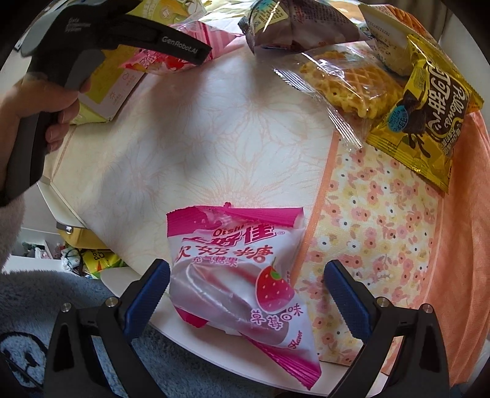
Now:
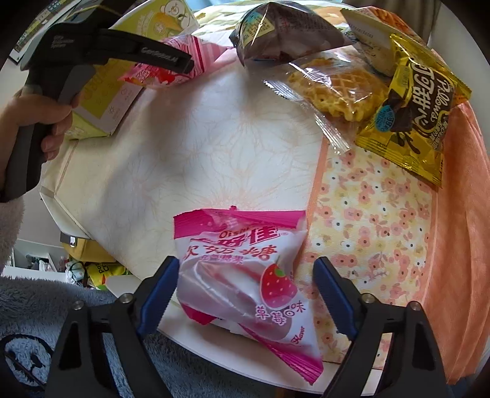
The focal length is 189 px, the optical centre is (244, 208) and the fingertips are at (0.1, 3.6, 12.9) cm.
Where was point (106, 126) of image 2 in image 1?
[106, 112]
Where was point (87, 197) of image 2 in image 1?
[84, 185]
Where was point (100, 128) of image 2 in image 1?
[99, 113]
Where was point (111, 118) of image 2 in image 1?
[112, 103]
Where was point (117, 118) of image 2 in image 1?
[117, 103]
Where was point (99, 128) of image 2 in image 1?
[98, 113]
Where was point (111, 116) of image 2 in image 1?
[111, 101]
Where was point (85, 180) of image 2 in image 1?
[82, 170]
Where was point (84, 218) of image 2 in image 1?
[80, 207]
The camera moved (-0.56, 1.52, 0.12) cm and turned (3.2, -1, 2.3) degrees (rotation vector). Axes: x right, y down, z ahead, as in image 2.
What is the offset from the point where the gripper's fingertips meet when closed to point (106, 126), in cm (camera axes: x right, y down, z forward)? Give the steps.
Match in image 1: (106, 112)
Lens distortion: too large to triangulate
Estimated depth: about 19.6 cm
Right of the camera: about -19.7 cm
Down from the camera: about -11.6 cm
From the fingertips = (right, down, depth) - fingertips = (-19.7, -11.6, 19.6) - (0.1, 3.6, 12.9) = (-19.8, -15.2, 6.7) cm
If I closed now, would that point be between the fingertips? no
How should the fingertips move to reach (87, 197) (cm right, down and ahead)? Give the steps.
Match in image 1: (84, 185)
Lens distortion: too large to triangulate
Estimated depth: about 19.4 cm
Right of the camera: about -21.8 cm
Down from the camera: about -1.6 cm
From the fingertips = (right, down, depth) - fingertips = (-21.8, -1.6, 19.4) - (0.1, 3.6, 12.9) = (-21.9, -5.2, 6.5) cm
If I closed now, would that point be between the fingertips? no
